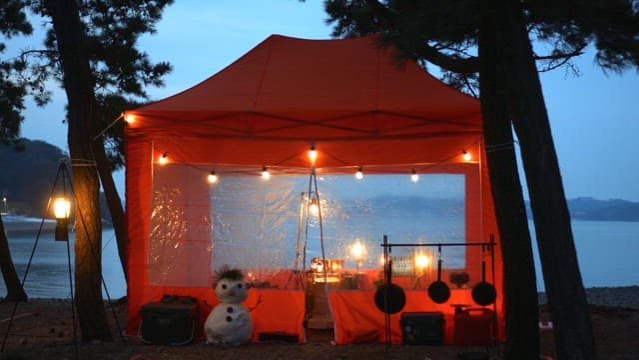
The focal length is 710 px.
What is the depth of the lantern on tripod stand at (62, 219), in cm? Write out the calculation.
Edge pixels: (62, 197), (62, 241)
Real size ≈ 36.8 cm
Apparent size = 241 − 197 = 44 px
Depth = focal length × real size / apparent size = 710 × 36.8 / 44 = 593.8 cm
